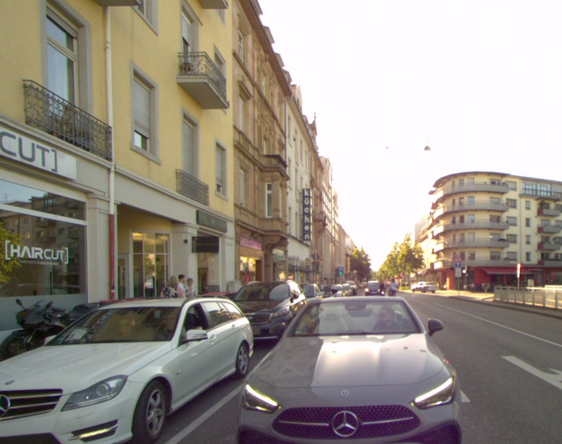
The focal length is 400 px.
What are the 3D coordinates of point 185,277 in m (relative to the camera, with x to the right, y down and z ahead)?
(-3.24, 2.06, 15.44)

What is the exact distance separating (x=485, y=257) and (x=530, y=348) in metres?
53.5

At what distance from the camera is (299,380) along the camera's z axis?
319cm

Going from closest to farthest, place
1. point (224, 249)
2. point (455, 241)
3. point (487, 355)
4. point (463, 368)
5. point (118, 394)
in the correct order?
1. point (118, 394)
2. point (463, 368)
3. point (487, 355)
4. point (224, 249)
5. point (455, 241)

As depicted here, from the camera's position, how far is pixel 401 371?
3176 mm

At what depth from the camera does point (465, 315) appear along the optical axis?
1642 cm

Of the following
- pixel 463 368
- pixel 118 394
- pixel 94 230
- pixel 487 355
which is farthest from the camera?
pixel 94 230

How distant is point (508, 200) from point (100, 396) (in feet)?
216

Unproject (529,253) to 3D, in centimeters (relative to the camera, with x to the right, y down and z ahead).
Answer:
(4026, 455, 5783)

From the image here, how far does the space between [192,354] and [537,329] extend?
1176cm

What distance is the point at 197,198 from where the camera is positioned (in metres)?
16.4

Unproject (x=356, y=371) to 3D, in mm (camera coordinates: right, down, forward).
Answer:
(645, 1266, 3229)

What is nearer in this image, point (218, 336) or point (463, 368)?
point (218, 336)

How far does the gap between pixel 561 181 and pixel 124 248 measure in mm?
68836

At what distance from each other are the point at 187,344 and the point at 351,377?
2.58 m

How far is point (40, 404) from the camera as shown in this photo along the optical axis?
12.2ft

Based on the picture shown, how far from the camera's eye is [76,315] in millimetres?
9404

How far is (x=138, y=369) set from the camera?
442 centimetres

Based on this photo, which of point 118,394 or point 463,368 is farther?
point 463,368

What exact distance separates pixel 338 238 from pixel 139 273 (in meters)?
62.3

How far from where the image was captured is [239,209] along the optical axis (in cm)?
2118

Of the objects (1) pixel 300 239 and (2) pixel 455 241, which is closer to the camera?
(1) pixel 300 239

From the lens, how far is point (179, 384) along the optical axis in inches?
187
